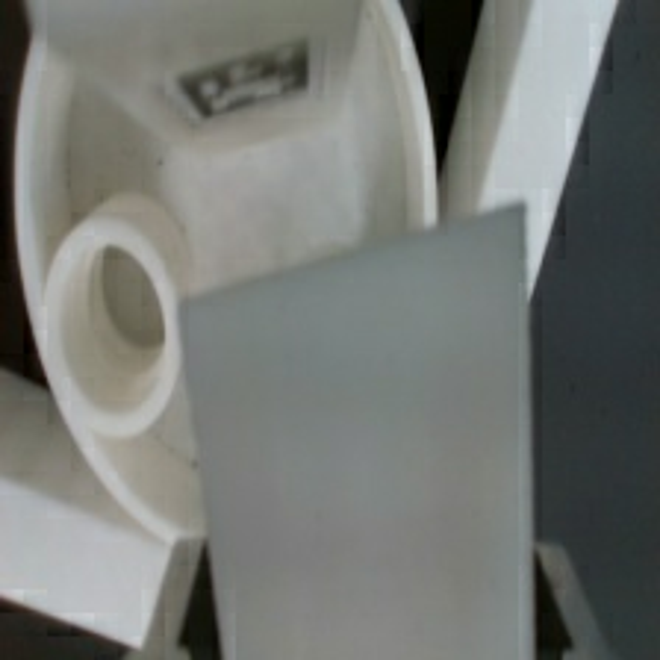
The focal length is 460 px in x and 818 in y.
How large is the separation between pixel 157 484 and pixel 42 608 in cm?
3.5

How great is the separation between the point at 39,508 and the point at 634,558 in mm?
211

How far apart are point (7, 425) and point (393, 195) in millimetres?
116

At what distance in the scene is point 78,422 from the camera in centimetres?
12.1

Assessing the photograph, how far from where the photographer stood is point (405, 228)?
0.13 m

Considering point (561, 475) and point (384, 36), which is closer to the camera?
point (384, 36)

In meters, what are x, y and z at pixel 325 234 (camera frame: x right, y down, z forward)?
(-0.003, -0.015, 0.139)

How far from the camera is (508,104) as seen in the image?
11.6cm

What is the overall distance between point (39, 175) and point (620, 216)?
17.4 cm

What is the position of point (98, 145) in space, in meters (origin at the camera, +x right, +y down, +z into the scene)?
(-0.064, -0.027, 0.126)

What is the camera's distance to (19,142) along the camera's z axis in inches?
4.17

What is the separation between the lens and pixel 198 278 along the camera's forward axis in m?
0.14

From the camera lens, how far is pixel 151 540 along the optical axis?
0.13 m

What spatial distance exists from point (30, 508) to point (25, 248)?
4.0cm

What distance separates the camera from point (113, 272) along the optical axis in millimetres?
134

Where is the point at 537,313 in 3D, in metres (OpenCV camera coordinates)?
(0.071, -0.002, 0.163)

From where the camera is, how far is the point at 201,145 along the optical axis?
12.3 cm

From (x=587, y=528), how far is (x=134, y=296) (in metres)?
0.17

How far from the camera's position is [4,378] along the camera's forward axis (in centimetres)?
14.3

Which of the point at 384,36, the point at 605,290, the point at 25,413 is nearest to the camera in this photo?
the point at 384,36

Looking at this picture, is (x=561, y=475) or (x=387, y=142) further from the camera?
(x=561, y=475)

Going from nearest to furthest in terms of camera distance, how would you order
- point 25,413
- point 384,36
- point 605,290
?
point 384,36 < point 25,413 < point 605,290
